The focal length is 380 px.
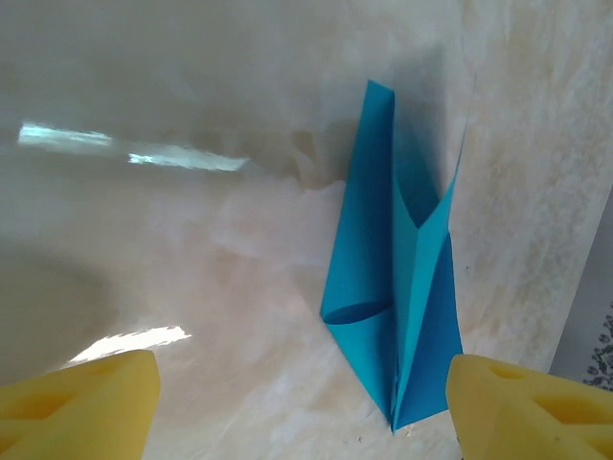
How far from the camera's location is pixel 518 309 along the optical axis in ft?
1.223

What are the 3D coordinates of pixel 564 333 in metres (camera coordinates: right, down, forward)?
(0.444, 0.168, 0.627)

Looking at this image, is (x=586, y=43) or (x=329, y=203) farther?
(x=586, y=43)

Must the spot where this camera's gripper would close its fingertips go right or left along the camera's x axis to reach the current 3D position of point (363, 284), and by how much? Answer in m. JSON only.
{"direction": "right", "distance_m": 0.028}

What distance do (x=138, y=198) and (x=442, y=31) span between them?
0.148m

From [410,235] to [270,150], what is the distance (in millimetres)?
67

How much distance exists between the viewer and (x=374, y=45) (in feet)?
0.454

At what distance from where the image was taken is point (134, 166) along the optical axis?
94 mm

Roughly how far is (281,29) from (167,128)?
0.046 metres

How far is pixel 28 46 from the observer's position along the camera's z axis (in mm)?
75

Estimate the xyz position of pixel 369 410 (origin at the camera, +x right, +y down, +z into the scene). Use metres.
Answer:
(0.040, 0.102, 0.216)

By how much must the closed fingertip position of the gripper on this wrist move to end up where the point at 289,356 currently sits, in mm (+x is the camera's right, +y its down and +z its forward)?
(-5, 17, 62)

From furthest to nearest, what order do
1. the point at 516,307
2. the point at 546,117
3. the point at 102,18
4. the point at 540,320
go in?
the point at 540,320, the point at 516,307, the point at 546,117, the point at 102,18

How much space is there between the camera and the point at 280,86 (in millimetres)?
117

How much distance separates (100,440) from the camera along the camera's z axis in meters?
0.069

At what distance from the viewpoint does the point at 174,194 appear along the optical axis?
0.340ft

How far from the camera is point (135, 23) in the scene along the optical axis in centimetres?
8.6

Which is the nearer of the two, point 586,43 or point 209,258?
point 209,258

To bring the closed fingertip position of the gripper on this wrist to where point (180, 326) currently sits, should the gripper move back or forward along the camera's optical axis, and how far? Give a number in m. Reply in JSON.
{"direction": "forward", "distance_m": 0.023}

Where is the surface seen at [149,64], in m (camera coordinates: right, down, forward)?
(-0.036, -0.041, 0.090)

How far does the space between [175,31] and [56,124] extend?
3.6 centimetres

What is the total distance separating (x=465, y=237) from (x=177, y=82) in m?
0.202

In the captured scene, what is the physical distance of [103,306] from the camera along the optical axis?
99 mm

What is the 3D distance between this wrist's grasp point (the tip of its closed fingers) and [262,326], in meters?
0.049

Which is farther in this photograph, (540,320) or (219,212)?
(540,320)

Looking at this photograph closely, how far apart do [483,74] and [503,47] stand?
0.95 inches

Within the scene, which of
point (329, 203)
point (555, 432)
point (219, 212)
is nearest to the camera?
point (555, 432)
